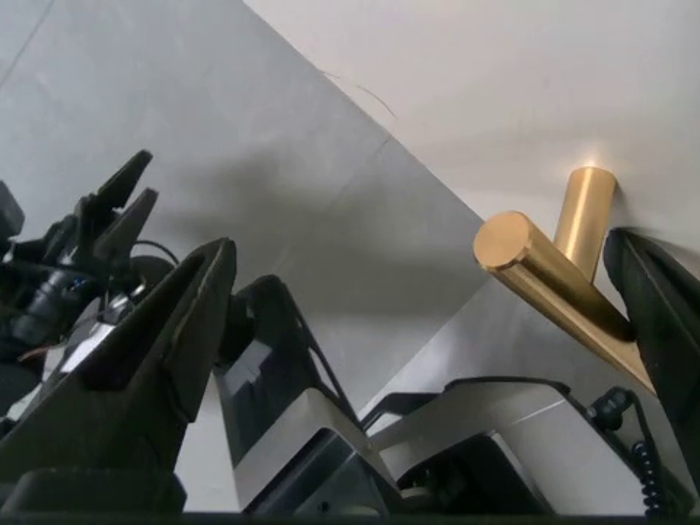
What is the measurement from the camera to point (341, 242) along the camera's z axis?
83.0 centimetres

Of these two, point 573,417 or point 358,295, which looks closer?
point 573,417

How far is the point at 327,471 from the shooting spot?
1.590ft

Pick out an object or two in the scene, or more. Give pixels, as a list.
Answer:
- handle [547,270]

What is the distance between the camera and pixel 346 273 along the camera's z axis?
878 mm

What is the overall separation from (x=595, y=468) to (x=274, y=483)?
1.244 ft

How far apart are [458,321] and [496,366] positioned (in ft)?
0.458

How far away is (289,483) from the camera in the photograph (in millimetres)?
477

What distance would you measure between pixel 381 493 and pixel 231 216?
0.473 m

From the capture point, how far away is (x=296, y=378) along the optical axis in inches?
21.70

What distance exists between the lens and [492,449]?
631 mm

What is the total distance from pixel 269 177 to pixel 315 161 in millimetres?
76

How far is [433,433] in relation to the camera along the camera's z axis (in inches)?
26.95

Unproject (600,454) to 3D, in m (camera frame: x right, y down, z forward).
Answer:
(0.304, 0.233, 0.552)

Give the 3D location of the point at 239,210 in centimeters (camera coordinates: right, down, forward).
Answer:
(-17.2, -8.2, 76.6)

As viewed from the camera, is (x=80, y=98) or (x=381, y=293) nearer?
(x=80, y=98)

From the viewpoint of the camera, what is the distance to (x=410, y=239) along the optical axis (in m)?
0.853
